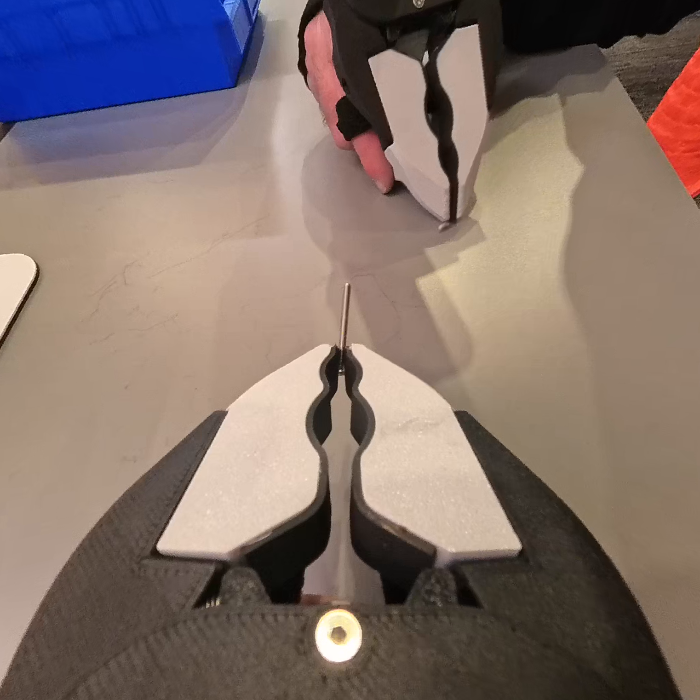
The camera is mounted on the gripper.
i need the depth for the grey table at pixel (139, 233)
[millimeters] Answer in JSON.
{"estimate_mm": 281}
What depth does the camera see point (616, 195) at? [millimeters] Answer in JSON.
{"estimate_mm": 241}
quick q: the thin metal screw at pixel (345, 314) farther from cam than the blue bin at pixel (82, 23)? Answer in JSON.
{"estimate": false}
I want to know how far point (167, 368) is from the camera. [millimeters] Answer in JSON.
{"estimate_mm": 211}
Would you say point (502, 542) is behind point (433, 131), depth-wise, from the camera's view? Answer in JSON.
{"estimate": false}
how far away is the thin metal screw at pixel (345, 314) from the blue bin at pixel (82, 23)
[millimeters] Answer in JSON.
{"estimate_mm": 363}
